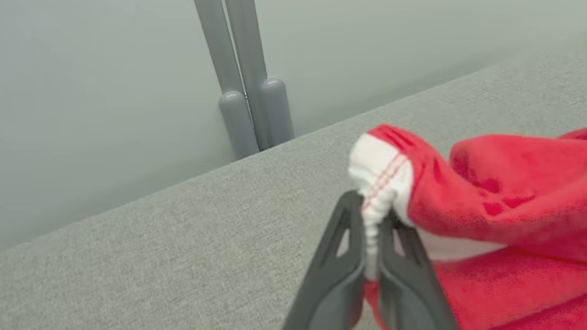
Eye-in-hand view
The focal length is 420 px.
Work out how far the point at (256, 199) is from the camera's viewpoint. Answer in a sentence.
Along the camera's viewing axis, the point at (256, 199) is 355 millimetres out.

What's nearer the camera in this picture, the point at (222, 133) or the point at (92, 111)? Answer in a sentence.
Of the two, the point at (222, 133) and the point at (92, 111), the one nearest the camera is the point at (92, 111).

How far off is the point at (344, 68) from whoever took this picture? Answer in a sentence.
Looking through the camera, the point at (344, 68) is about 714 millimetres away.

Roughly how far is the point at (290, 223) from the point at (92, 111) in the actual scene? Answer in a sentence.
The Euclidean distance from the point at (290, 223) to the point at (92, 111) measures 390 millimetres.

